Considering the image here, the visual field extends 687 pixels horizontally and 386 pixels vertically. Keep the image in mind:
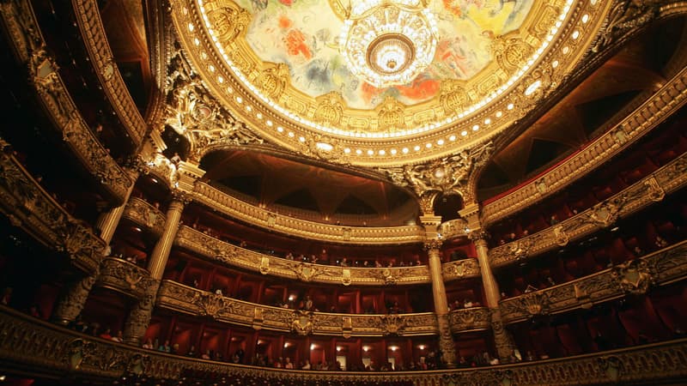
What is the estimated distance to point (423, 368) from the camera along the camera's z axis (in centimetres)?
1523

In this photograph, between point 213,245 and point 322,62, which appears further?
point 322,62

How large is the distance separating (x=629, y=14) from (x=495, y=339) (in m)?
13.3

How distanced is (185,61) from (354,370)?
14.9 meters

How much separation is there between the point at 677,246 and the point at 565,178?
5.13 m

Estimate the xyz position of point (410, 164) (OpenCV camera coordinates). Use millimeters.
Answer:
(3819, -1651, 20344)

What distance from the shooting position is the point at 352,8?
17484 mm

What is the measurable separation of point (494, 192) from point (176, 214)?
17254 mm

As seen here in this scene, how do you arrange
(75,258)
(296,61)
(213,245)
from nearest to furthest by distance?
(75,258), (213,245), (296,61)

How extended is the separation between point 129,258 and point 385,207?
1502cm

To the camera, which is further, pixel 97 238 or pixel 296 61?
pixel 296 61

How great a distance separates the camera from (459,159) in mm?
19531

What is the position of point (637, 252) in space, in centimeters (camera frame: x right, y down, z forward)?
(1003, 203, 1209)

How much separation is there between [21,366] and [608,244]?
742 inches

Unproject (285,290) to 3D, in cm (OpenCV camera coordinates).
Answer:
(-297, 500, 1819)

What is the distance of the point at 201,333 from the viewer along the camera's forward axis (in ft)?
47.8

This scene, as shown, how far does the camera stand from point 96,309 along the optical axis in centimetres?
1186

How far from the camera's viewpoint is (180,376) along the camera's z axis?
38.9ft

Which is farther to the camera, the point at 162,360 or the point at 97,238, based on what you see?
the point at 162,360

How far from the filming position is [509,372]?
13.0 meters

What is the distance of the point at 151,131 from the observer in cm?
1317

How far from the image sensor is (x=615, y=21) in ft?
43.1

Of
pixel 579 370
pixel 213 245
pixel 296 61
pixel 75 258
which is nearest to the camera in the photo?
pixel 75 258
